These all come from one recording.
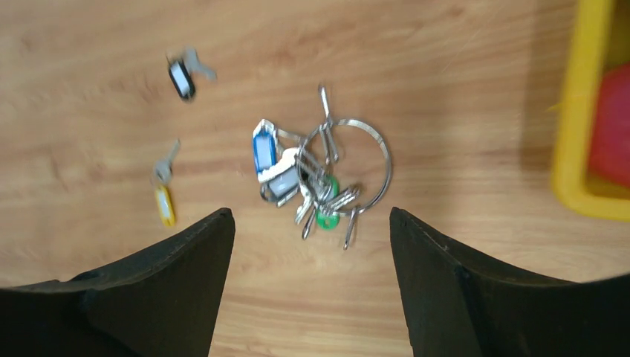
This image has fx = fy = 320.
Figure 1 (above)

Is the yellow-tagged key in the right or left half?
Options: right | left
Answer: left
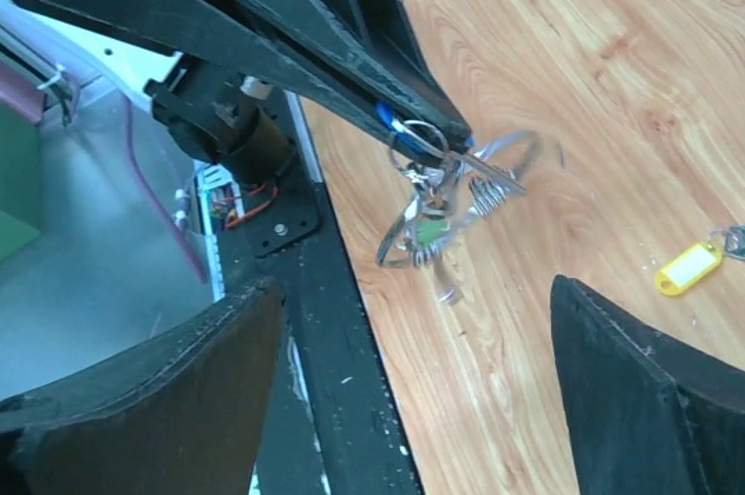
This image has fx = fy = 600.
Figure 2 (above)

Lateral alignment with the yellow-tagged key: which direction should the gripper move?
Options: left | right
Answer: right
